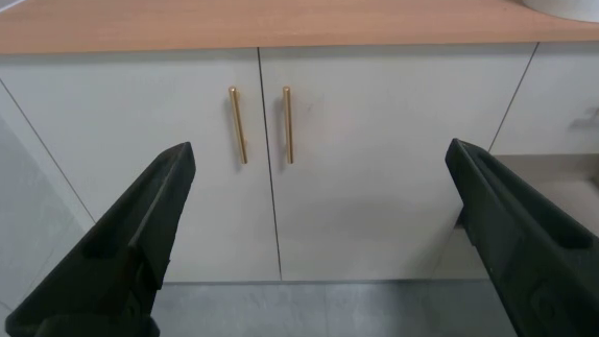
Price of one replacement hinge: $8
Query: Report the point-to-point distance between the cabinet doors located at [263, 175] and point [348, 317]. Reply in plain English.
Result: Roughly 51.4 centimetres in a straight line.
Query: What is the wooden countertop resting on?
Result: The countertop is on top of the cabinet.
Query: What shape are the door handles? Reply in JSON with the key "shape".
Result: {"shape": "thin straight bar"}
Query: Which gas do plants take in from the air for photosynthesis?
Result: Plants take in carbon dioxide for photosynthesis.
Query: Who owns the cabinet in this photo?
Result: Can't tell from the photo
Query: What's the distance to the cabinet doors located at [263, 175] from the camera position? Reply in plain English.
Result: Maybe 53.9 centimetres.
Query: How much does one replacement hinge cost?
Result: $8
